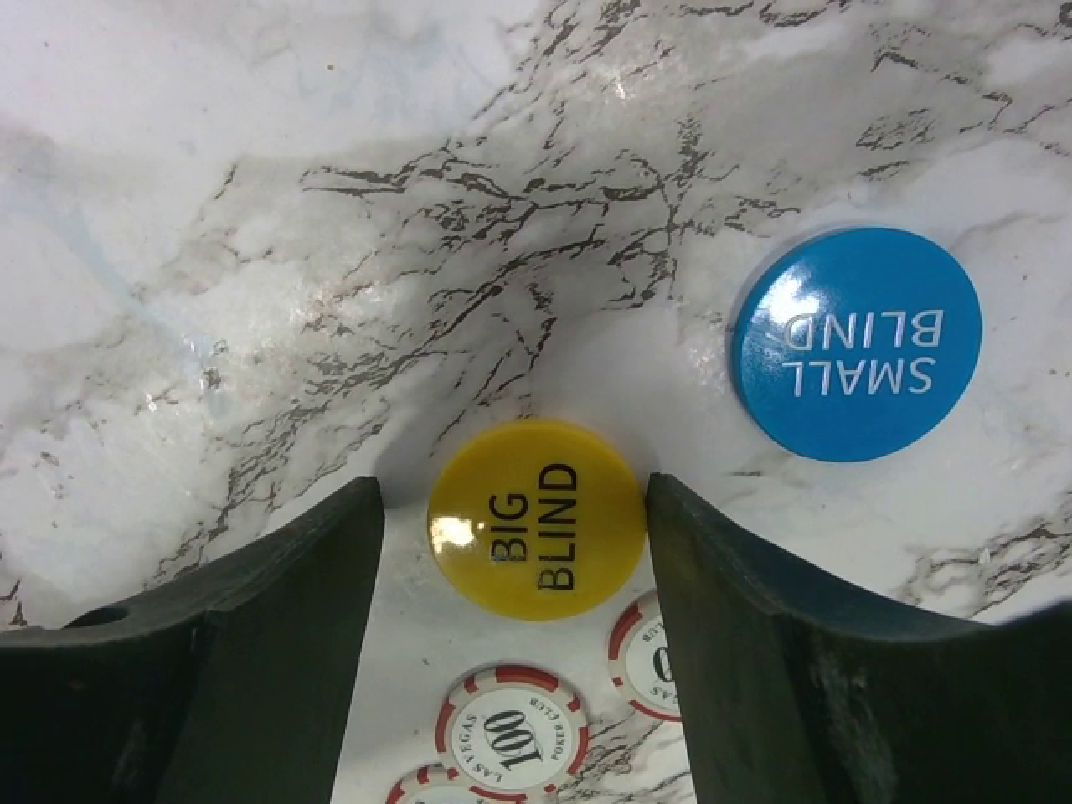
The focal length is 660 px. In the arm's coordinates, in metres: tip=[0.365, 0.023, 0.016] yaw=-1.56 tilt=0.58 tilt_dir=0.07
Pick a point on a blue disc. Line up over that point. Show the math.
Blue disc: at (858, 335)
Going straight down, the gripper lands at: (513, 492)
Gap right in the picture ≈ 0.072 m
Gap up in the picture ≈ 0.035 m
Picture right, in the arm's axes = (cos(yaw), sin(yaw)) = (cos(-1.56), sin(-1.56)) = (0.011, -1.000)
Picture up, in the arm's axes = (-sin(yaw), cos(yaw)) = (1.000, 0.011)
Move = gap right × picture right + gap up × picture up = 0.072 × (0.011, -1.000) + 0.035 × (1.000, 0.011) = (0.036, -0.072) m
Goal = tip + move = (0.365, 0.023) + (0.036, -0.072) = (0.401, -0.049) m
Length of the move = √(0.036² + (-0.072)²) = 0.080 m
Lined up to begin with (within 0.02 m)? 0.080 ≥ 0.02, so no
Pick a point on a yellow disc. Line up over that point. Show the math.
Yellow disc: at (538, 528)
Going straight down, the gripper lands at: (513, 492)
Gap right in the picture ≈ 0.006 m
Gap up in the picture ≈ -0.007 m
Picture right, in the arm's axes = (cos(yaw), sin(yaw)) = (cos(-1.56), sin(-1.56)) = (0.011, -1.000)
Picture up, in the arm's axes = (-sin(yaw), cos(yaw)) = (1.000, 0.011)
Move = gap right × picture right + gap up × picture up = 0.006 × (0.011, -1.000) + (-0.007) × (1.000, 0.011) = (-0.007, -0.006) m
Goal = tip + move = (0.365, 0.023) + (-0.007, -0.006) = (0.358, 0.017) m
Length of the move = √((-0.007)² + (-0.006)²) = 0.009 m
Lined up to begin with (within 0.02 m)? 0.009 < 0.02, so yes
